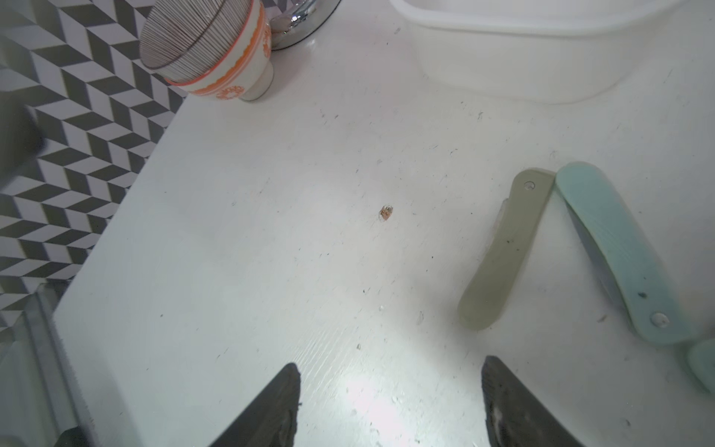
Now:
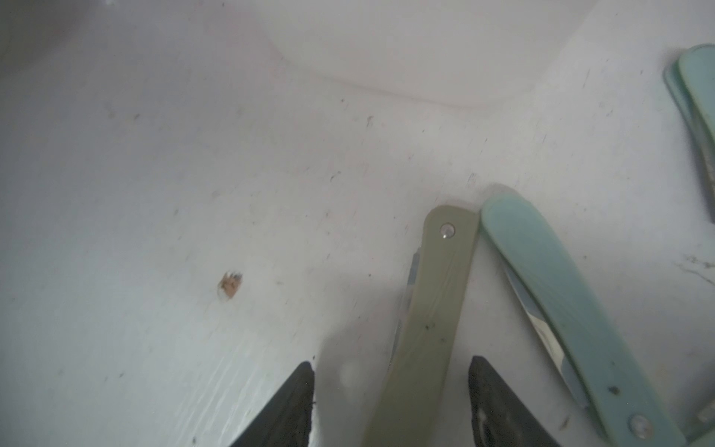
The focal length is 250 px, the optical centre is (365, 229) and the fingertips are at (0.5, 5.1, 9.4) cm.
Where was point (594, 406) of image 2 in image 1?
[626, 306]
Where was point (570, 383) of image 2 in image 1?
[610, 290]
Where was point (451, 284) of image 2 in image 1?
[528, 219]
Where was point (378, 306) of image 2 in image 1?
[476, 232]
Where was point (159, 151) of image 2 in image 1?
[347, 137]
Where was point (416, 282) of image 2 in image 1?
[503, 215]
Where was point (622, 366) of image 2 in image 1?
[651, 279]
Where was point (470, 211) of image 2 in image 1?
[547, 174]
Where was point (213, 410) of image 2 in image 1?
[374, 277]
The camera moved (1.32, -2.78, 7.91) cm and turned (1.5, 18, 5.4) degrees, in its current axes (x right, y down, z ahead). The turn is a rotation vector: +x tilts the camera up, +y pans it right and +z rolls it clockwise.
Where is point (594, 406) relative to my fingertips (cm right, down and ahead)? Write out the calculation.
Same point in image 1: (626, 306)
Lens distortion: small
With the camera's turn undone = (626, 306) rotated by (-1.5, -18, -5.4) degrees = (505, 279)
Parallax in y = 279 − 406 = -127 px
Pixels from centre = 279 − 229 = 50 px
Depth = (focal length × move down − pixels from centre × move ahead) ÷ parallax = (250 × (-2.78) − 50 × 7.91) ÷ (-127) = (-695 − 395.5) ÷ (-127) = -1090.5 ÷ (-127) = 8.6 cm
Right of the camera ≈ 7.9 cm
Down from the camera ≈ 5.7 cm
Offset = (right, down, depth) − fingertips = (7.9, 5.7, 8.6) − (0.5, 5.1, 9.4) = (7.4, 0.6, -0.8) cm
Between the fingers? no
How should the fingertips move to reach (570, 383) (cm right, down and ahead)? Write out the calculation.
Same point in image 1: (610, 290)
Lens distortion: small
With the camera's turn undone = (610, 290) rotated by (-1.5, -18, -5.4) degrees = (494, 268)
Parallax in y = 268 − 383 = -115 px
Pixels from centre = 268 − 229 = 39 px
Depth = (focal length × move down − pixels from centre × move ahead) ÷ parallax = (250 × (-2.78) − 39 × 7.91) ÷ (-115) = (-695 − 308.49) ÷ (-115) = -1003.49 ÷ (-115) = 8.7 cm
Right of the camera ≈ 7.1 cm
Down from the camera ≈ 5.0 cm
Offset = (right, down, depth) − fingertips = (7.1, 5.0, 8.7) − (0.5, 5.1, 9.4) = (6.6, -0.1, -0.7) cm
Between the fingers? no
